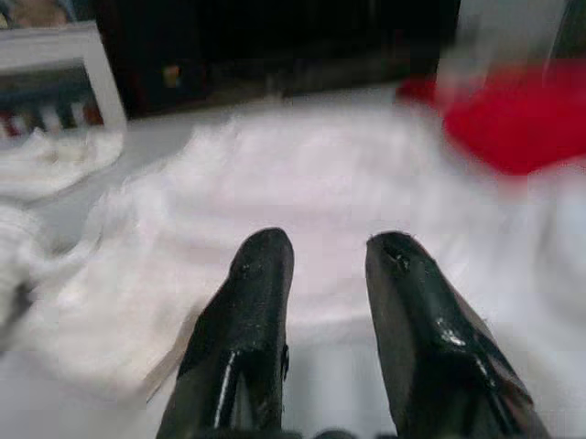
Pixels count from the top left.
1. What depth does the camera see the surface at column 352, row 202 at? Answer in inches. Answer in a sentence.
I'd estimate 14.4 in.
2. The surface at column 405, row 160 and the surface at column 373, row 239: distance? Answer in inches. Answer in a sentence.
I get 15.2 in.
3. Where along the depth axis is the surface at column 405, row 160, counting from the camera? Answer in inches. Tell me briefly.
About 17.9 in.
